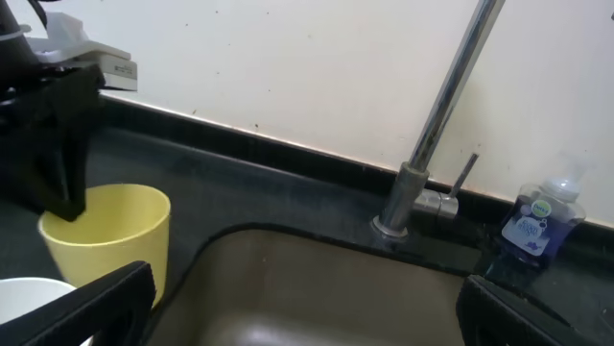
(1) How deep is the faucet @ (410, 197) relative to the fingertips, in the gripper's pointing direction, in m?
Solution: 0.255 m
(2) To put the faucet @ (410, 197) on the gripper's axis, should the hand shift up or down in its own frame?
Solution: Down
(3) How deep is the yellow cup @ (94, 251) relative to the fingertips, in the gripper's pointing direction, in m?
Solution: 0.076 m
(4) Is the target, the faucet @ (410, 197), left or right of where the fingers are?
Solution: Right
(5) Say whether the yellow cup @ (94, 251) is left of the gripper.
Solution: Yes
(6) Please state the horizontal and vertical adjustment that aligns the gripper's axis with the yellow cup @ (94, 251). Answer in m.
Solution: 0.136 m left; 0.062 m down
